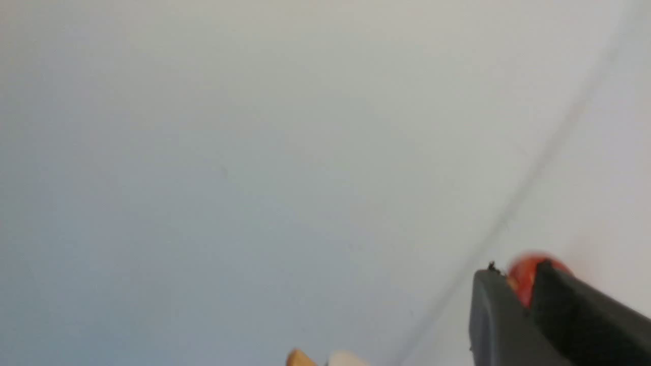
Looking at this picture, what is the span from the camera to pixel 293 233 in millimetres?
616

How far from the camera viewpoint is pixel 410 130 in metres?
0.617

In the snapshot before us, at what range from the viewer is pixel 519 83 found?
62.9 cm

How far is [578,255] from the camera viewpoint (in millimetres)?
538

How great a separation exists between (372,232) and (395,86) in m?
0.198

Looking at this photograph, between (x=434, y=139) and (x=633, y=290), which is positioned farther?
(x=434, y=139)

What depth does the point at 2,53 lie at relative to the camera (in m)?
0.529

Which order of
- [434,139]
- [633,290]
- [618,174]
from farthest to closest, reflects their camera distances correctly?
[434,139]
[618,174]
[633,290]

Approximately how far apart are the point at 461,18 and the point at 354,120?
19.2 centimetres

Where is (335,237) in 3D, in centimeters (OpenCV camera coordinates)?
(0.0, 6.3, 62.5)

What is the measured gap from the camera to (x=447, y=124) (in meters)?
0.623

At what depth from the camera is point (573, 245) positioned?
554mm

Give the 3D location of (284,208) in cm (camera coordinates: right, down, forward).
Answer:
(-6.7, 2.3, 60.9)

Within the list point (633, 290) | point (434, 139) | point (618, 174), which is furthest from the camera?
point (434, 139)

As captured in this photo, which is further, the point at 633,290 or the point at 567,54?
the point at 567,54

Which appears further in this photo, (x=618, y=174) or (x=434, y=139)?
(x=434, y=139)

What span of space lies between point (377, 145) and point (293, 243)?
0.565 ft

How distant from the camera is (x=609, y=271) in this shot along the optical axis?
1.578 feet

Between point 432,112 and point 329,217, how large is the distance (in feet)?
0.646

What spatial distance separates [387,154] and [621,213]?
276mm

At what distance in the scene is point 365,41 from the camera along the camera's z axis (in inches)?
23.26

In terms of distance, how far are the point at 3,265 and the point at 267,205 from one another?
1.074 feet

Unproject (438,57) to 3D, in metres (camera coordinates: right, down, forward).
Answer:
(0.135, -0.176, 0.607)
